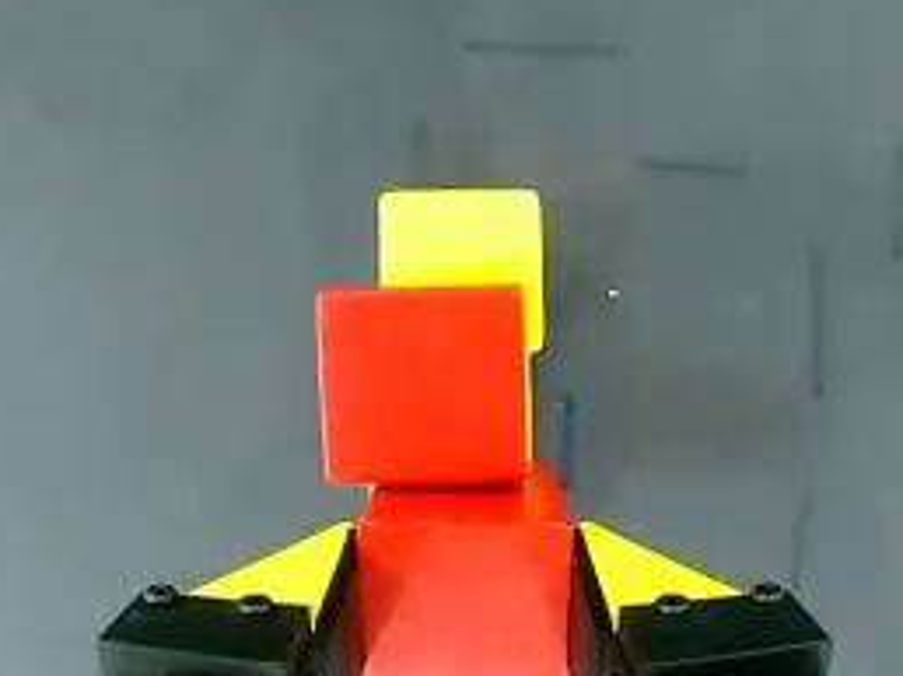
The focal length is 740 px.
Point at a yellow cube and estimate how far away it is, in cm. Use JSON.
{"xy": [435, 236], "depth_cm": 13.7}
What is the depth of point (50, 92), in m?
0.223
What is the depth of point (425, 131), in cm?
22.5
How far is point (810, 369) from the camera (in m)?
0.225
